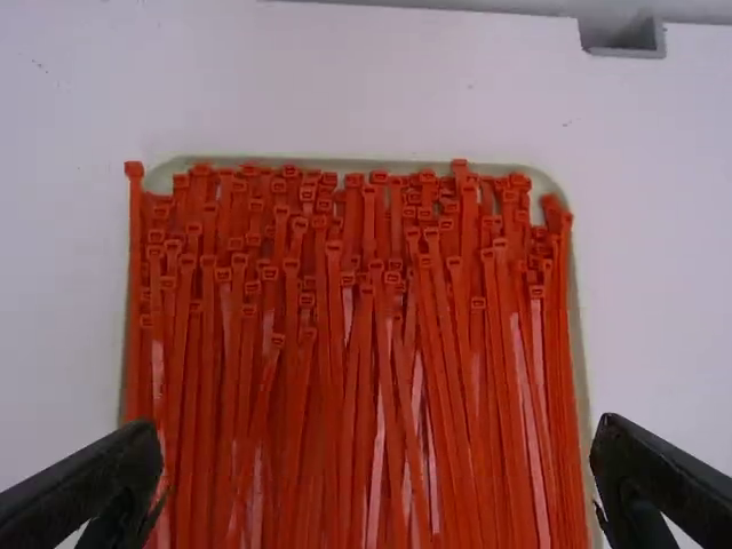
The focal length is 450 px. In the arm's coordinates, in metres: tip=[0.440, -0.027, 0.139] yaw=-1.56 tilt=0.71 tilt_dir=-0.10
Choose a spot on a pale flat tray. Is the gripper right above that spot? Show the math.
Pale flat tray: pixel (554, 187)
Spot straight below the gripper: (351, 410)
Gap right in the image ≈ 0.127 m
Gap up in the image ≈ 0.136 m
Image right, in the arm's axes = (cos(yaw), sin(yaw)) = (cos(-1.56), sin(-1.56)) = (0.011, -1.000)
Image up, in the arm's axes = (-sin(yaw), cos(yaw)) = (1.000, 0.011)
Move = gap right × image right + gap up × image up = 0.127 × (0.011, -1.000) + 0.136 × (1.000, 0.011) = (0.137, -0.126) m
Target = tip + move = (0.440, -0.027) + (0.137, -0.126) = (0.577, -0.153) m
Distance to move = √(0.137² + (-0.126)²) = 0.186 m
Lined up (within 0.02 m)? 0.186 ≥ 0.02, so no
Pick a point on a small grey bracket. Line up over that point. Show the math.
Small grey bracket: pixel (620, 34)
Spot straight below the gripper: (351, 410)
Gap right in the image ≈ 0.203 m
Gap up in the image ≈ 0.273 m
Image right, in the arm's axes = (cos(yaw), sin(yaw)) = (cos(-1.56), sin(-1.56)) = (0.011, -1.000)
Image up, in the arm's axes = (-sin(yaw), cos(yaw)) = (1.000, 0.011)
Move = gap right × image right + gap up × image up = 0.203 × (0.011, -1.000) + 0.273 × (1.000, 0.011) = (0.275, -0.200) m
Target = tip + move = (0.440, -0.027) + (0.275, -0.200) = (0.715, -0.227) m
Distance to move = √(0.275² + (-0.200)²) = 0.340 m
Lined up already (within 0.02 m)? 0.340 ≥ 0.02, so no
